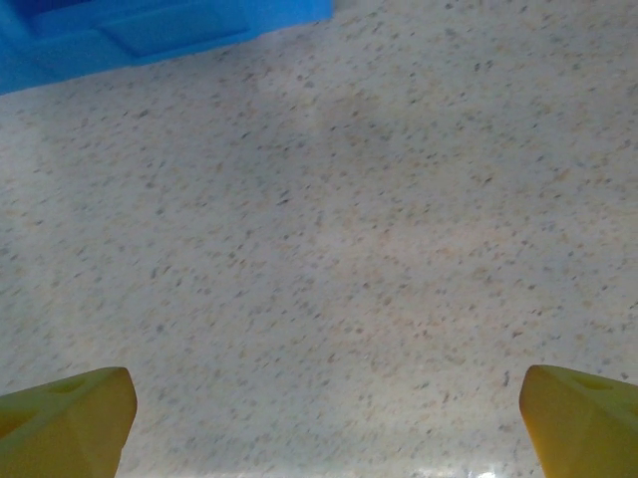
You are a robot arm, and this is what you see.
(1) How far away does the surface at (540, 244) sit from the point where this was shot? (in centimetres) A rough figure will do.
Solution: Somewhere near 21 centimetres.
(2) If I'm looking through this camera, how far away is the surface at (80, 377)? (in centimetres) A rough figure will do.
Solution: I'd estimate 8 centimetres.
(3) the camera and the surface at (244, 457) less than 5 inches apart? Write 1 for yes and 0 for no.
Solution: 0
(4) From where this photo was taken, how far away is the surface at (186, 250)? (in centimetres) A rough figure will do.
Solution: Around 23 centimetres.
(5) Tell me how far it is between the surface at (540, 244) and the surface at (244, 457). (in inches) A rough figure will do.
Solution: The distance is about 8 inches.
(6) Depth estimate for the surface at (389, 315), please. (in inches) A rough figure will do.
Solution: I'd say 8 inches.
